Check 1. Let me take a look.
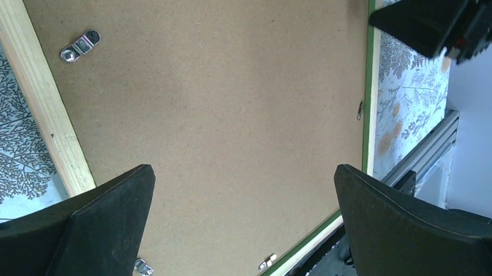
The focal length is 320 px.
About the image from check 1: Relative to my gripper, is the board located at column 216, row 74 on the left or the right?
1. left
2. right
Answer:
1
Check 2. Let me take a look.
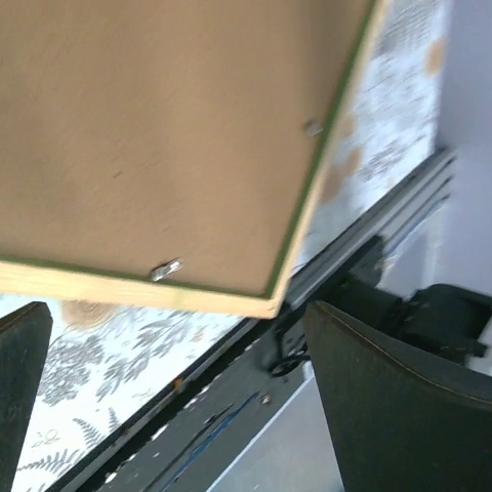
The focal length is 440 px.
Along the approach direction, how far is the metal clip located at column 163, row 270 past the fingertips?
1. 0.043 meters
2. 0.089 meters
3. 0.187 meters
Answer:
2
